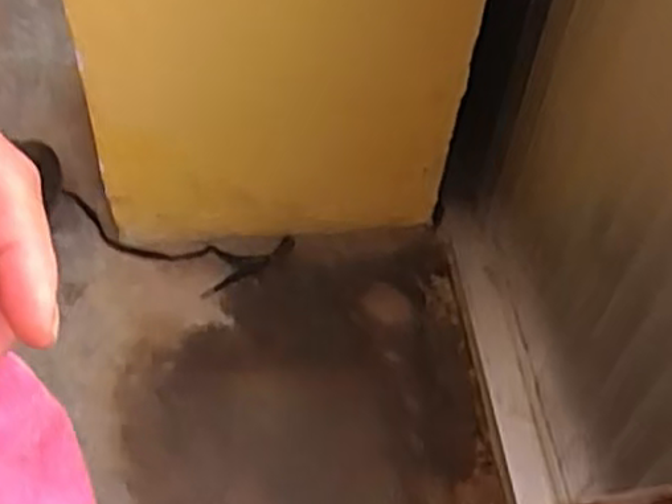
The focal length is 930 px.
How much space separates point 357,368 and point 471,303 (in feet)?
0.324

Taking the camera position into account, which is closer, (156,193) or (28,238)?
(28,238)

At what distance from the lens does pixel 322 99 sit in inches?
24.61

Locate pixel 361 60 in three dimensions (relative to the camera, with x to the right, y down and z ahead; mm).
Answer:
(16, -123, 600)

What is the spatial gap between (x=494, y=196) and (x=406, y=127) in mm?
93

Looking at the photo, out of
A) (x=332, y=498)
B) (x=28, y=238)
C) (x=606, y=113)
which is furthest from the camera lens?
(x=332, y=498)

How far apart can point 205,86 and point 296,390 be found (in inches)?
8.83

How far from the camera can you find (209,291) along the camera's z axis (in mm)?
711

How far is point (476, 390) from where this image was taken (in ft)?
2.216

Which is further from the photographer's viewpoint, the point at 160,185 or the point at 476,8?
the point at 160,185

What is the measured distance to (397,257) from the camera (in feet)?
2.384

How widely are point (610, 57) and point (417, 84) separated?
0.127 meters

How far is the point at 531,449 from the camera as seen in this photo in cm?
61.9

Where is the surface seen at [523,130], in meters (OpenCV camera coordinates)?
(0.126, -0.083, 0.657)

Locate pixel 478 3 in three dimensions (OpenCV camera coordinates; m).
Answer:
(0.084, -0.149, 0.570)

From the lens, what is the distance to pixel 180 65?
585mm

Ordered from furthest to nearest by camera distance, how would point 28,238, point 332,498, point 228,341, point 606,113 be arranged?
point 228,341
point 332,498
point 606,113
point 28,238

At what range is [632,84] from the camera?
527mm

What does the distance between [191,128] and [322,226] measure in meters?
0.147

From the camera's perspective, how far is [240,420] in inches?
25.63

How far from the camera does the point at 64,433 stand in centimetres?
31.8

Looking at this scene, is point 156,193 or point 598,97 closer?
point 598,97

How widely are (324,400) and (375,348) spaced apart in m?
0.056
